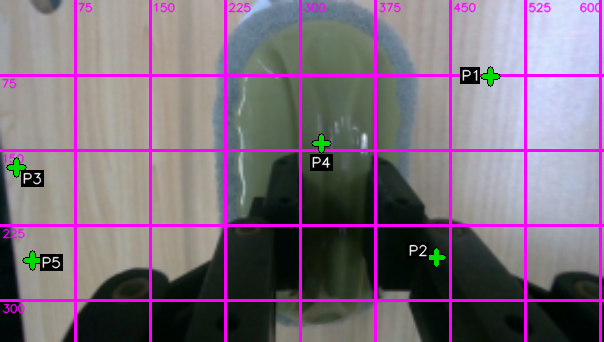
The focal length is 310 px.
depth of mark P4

92 mm

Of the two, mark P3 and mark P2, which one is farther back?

Mark P3

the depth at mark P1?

148 mm

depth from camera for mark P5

308 mm

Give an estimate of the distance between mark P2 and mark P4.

44 mm

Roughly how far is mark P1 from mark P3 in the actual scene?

397 mm

